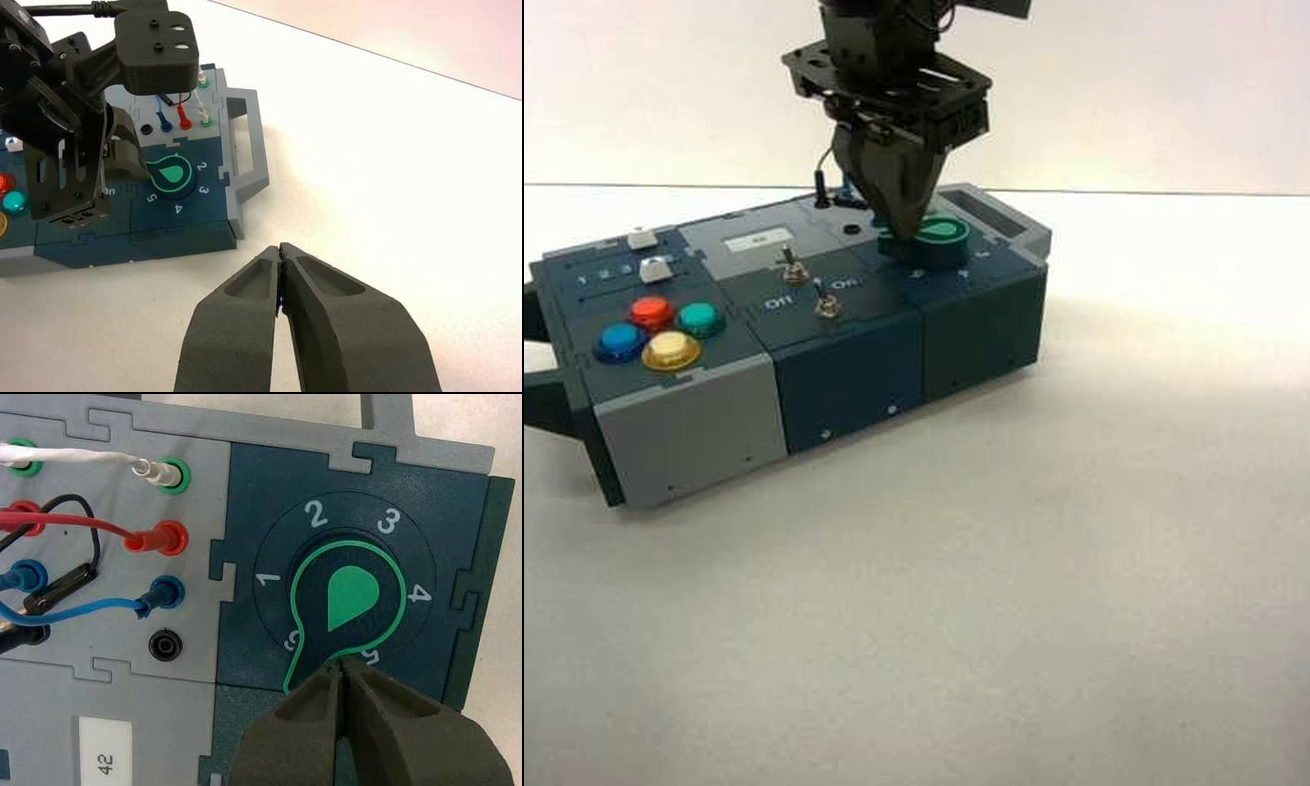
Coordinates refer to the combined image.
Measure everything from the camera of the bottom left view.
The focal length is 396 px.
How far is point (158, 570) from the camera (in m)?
0.16
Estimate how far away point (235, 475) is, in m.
0.15
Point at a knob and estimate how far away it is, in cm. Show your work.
Position in the image: (350, 600)
Opposite edges: (292, 613), (399, 622)
Apparent size = sqrt((399 - 292)^2 + (622 - 613)^2) = 107 px
Actual size ≈ 3.9 cm
Depth = focal length * actual size / apparent size = 396 * 3.9 / 107 = 14.4 cm
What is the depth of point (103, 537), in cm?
15.6
